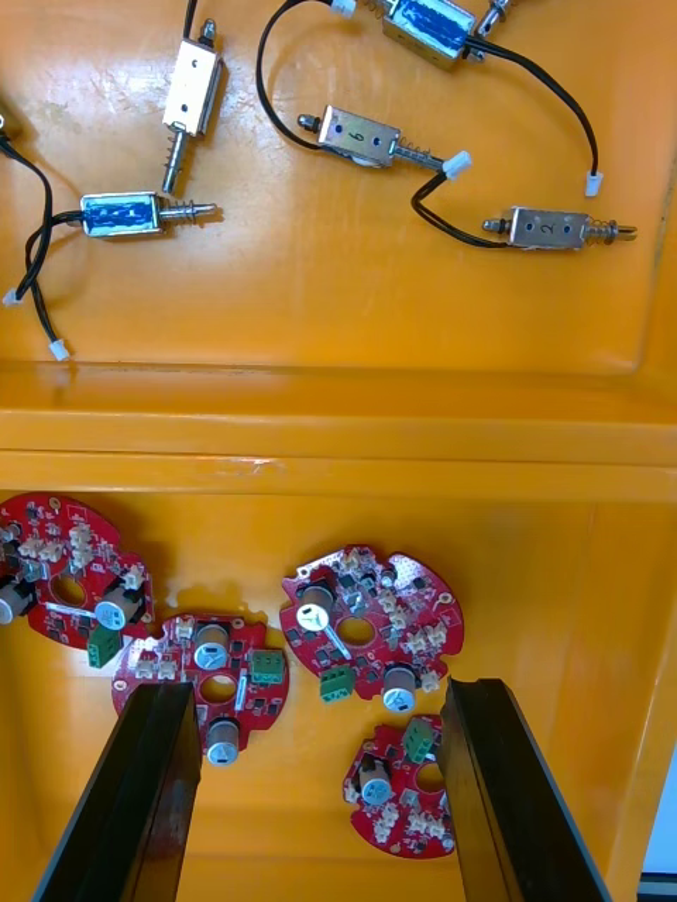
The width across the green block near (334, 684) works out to 1.7 cm.
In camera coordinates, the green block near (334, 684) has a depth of 28.3 cm.
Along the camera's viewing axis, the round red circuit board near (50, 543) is 26.1 cm out.
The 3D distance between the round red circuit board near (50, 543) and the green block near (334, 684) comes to 15.7 cm.
